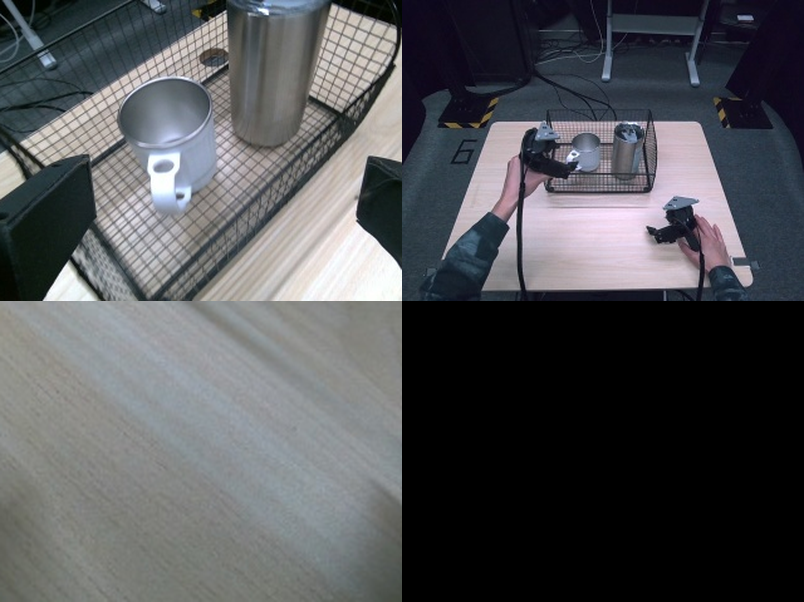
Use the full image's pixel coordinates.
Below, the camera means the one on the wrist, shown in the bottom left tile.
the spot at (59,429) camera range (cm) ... 10.4
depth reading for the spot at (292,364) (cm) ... 11.8
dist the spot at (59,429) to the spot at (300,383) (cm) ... 6.0
